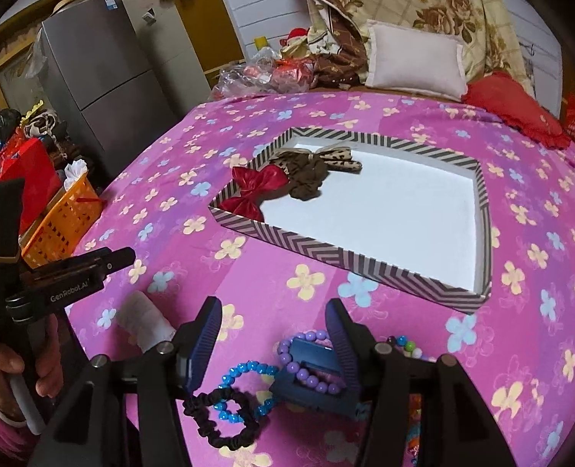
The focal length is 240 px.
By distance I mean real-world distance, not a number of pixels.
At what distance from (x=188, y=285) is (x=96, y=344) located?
182 millimetres

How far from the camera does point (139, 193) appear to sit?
47.3 cm

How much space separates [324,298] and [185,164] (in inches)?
18.17

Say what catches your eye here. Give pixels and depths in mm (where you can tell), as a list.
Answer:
- blue bead bracelet (244, 390)
- red bow (257, 189): 310 mm
- leopard bow (338, 154): 326 mm
- purple bead bracelet (309, 374)
- striped tray (358, 256): 195 mm

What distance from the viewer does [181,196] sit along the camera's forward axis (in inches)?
15.80

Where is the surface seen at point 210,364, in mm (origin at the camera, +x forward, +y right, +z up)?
(191, -72, -126)

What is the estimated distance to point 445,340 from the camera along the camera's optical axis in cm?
15.6

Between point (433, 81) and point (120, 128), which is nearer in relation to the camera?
point (433, 81)

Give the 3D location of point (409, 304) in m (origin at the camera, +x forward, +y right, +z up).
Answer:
(0.190, 0.115, -0.064)

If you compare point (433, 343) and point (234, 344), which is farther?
point (234, 344)

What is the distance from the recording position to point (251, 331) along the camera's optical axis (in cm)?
20.8

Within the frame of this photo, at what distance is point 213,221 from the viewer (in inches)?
12.99

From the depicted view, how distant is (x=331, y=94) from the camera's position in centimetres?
62.7

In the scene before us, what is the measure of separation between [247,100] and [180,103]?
1.12m

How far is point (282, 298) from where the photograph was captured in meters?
0.23

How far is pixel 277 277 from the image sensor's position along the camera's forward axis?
24.3 centimetres

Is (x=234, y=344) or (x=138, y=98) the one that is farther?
(x=138, y=98)

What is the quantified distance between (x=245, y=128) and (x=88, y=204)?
1.501 ft
